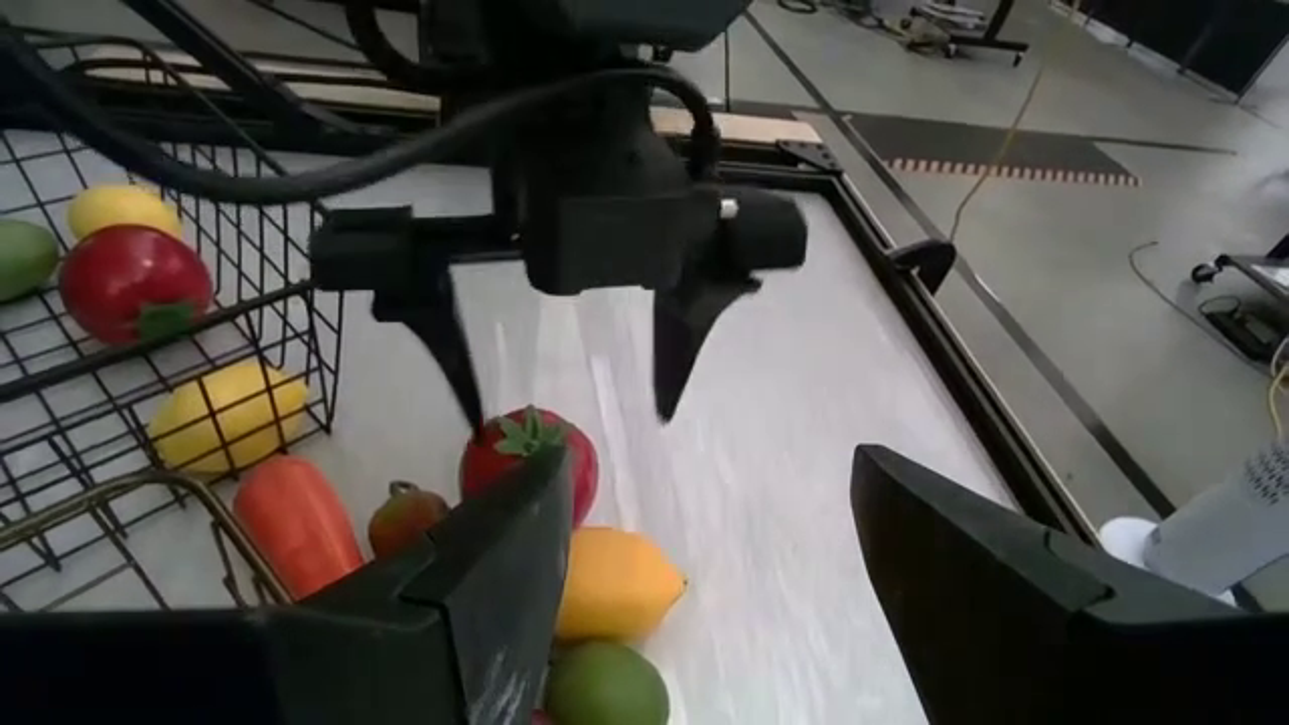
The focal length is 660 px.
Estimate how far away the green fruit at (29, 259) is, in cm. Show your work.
Actual span ≈ 3.9 cm
Edges: (29, 224), (29, 291)
Apparent span = 291 - 224 = 67 px
Distance = focal length · actual span / apparent span = 660 · 3.9 / 67 = 38.4 cm
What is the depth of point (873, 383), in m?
0.494
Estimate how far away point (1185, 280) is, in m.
2.618
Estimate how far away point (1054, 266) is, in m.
2.510
